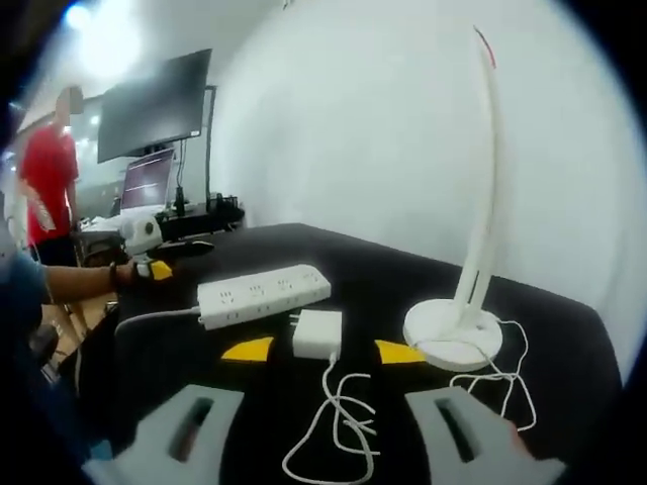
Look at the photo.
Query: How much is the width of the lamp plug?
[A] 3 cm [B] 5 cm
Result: B
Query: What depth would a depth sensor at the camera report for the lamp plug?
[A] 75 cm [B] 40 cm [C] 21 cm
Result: C
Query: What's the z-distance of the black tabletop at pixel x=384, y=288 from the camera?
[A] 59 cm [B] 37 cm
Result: B
